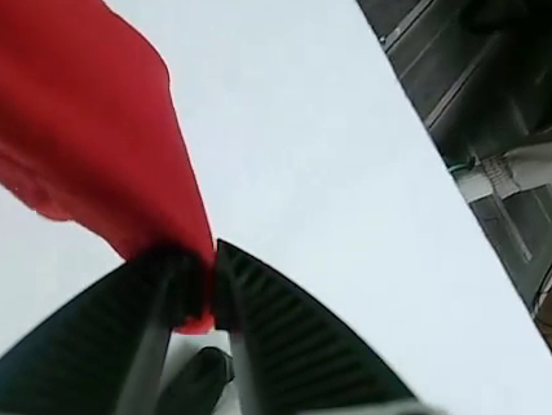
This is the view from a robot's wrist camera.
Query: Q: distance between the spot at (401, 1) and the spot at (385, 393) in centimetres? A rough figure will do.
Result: 156cm
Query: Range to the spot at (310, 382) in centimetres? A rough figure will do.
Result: 9cm
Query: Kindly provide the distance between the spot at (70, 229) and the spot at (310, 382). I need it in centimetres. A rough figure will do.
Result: 23cm
